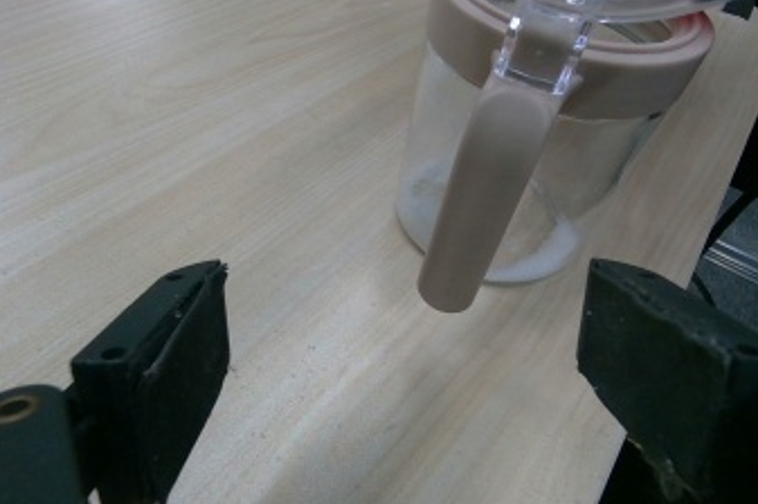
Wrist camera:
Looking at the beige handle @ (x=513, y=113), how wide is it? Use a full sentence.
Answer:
The width across the beige handle @ (x=513, y=113) works out to 1.7 cm.
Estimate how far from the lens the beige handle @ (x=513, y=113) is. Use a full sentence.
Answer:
In this image, the depth of the beige handle @ (x=513, y=113) is roughly 10.8 cm.
